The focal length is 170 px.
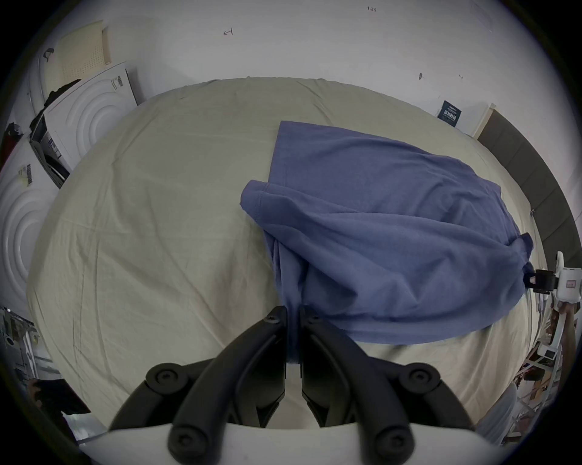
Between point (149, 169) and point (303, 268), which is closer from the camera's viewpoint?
point (303, 268)

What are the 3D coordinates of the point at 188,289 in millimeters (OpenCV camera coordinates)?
(-90, 50, 129)

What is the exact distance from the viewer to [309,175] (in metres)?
0.202

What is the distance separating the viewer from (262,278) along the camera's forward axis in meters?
0.139

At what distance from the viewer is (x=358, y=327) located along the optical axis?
0.418 feet

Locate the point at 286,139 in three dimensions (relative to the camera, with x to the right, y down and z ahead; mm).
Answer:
(-6, -140, 233)

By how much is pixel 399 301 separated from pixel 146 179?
1.159 feet

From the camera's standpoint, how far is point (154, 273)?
132mm

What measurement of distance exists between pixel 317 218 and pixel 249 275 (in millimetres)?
79

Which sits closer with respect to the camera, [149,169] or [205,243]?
[205,243]

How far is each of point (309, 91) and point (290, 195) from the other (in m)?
0.452

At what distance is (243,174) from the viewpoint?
19.5 cm

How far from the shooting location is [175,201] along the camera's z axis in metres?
0.172

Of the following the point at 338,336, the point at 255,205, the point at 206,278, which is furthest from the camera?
the point at 255,205

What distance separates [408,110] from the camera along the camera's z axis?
0.462 meters

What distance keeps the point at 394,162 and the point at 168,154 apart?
0.368m

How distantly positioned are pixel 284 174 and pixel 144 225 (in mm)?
181

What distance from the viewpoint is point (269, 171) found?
198mm

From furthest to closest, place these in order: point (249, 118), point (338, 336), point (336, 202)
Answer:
point (249, 118)
point (336, 202)
point (338, 336)

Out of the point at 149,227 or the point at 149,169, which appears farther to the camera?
the point at 149,169

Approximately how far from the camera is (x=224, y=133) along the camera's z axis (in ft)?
0.801

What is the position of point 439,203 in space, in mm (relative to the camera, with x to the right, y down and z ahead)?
(230, -46, 200)

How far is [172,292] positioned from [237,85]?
0.659 metres
